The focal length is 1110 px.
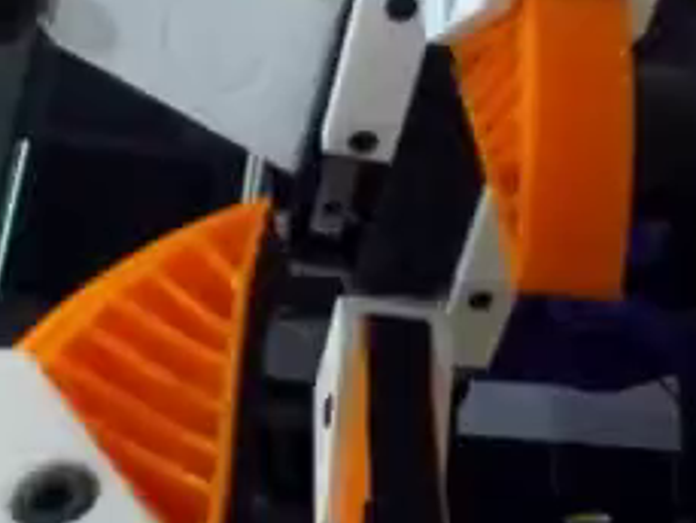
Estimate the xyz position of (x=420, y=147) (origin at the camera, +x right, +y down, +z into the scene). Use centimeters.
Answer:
(1.9, -2.9, 28.5)

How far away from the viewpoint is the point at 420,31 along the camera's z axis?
0.26 m

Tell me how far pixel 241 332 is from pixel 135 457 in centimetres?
2.3

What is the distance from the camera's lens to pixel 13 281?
12.259 feet

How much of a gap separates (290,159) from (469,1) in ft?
0.33

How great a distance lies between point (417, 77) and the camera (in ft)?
0.89

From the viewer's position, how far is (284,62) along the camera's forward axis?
0.28m

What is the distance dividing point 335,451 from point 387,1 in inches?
5.10

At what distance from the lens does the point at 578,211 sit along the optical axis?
0.18 m

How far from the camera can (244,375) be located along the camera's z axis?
0.14m

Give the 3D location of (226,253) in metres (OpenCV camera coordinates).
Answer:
(-0.016, -0.001, 0.154)

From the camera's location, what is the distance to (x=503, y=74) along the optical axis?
0.19m

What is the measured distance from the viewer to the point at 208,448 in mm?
124

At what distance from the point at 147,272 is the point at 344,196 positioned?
153 millimetres

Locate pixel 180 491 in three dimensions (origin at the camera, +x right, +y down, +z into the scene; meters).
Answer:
(-0.017, 0.024, 0.119)

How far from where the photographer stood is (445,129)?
281mm
